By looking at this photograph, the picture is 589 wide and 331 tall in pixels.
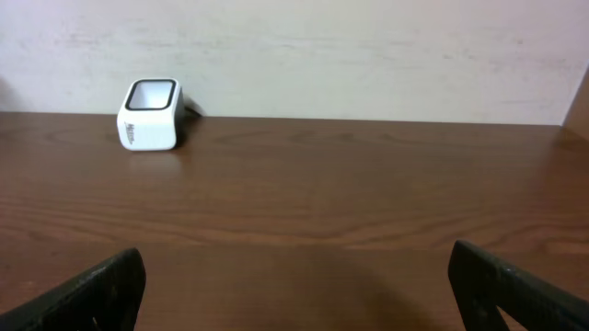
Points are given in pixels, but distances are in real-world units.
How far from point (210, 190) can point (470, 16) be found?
1.712ft

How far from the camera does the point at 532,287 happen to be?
67 mm

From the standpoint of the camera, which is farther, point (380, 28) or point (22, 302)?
point (380, 28)

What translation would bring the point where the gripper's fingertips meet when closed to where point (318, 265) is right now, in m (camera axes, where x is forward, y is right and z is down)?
(0.201, 0.027, 0.065)

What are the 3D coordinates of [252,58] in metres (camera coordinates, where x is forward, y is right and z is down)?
(0.555, -0.073, -0.197)

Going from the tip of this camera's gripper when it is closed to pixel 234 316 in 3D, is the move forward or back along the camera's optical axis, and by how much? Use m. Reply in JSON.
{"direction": "forward", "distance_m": 0.153}

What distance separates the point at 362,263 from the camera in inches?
11.72

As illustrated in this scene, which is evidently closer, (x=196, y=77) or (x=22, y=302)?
(x=22, y=302)

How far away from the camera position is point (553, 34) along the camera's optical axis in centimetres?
52.3

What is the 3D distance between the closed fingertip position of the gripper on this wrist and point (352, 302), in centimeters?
19.5

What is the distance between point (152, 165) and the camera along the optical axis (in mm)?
453

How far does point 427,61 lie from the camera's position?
55.1cm

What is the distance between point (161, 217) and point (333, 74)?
39.5cm

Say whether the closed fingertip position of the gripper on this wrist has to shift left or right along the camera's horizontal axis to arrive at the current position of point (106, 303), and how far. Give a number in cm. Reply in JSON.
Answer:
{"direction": "left", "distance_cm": 4.6}

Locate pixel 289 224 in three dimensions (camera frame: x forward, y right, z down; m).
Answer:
(0.345, -0.003, 0.070)

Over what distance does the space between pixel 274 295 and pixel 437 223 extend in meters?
0.210

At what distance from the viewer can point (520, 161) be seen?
480 millimetres

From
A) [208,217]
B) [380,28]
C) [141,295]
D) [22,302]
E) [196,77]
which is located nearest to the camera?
[141,295]

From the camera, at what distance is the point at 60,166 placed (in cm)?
44.3

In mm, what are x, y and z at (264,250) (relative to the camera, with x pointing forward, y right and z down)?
(311, -28, 90)

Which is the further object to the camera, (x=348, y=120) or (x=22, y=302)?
(x=348, y=120)

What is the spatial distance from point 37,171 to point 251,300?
1.291 ft

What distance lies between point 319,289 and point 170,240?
16.7cm

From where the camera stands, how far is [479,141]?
0.540 m

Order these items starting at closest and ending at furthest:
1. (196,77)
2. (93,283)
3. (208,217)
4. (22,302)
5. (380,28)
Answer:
(93,283)
(22,302)
(208,217)
(380,28)
(196,77)

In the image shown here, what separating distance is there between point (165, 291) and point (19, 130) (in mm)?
514

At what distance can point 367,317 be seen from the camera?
0.817ft
